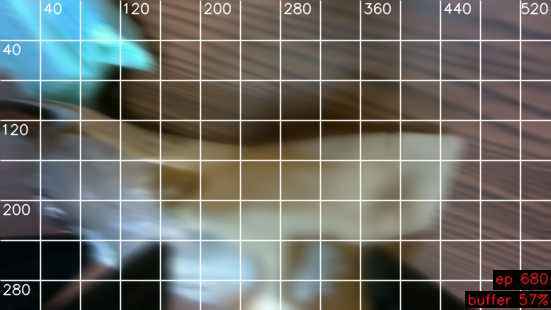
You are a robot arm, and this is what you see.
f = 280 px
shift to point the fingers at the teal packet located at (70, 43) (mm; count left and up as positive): (93, 64)
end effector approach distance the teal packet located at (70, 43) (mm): 63
